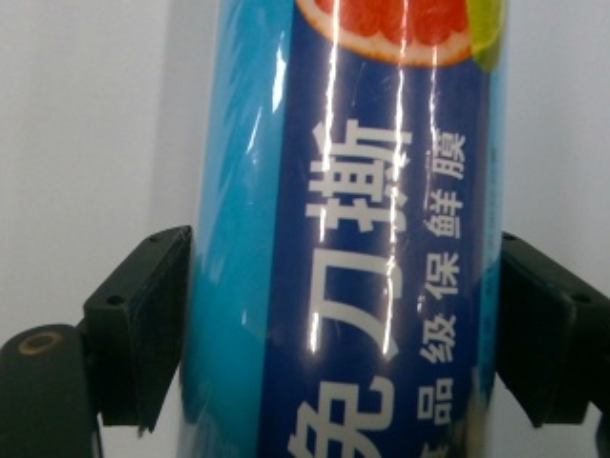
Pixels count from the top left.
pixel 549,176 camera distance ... 4.5 inches.
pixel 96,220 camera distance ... 4.6 inches.
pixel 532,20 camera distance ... 4.6 inches.
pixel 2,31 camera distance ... 4.8 inches.
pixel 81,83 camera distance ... 4.7 inches.
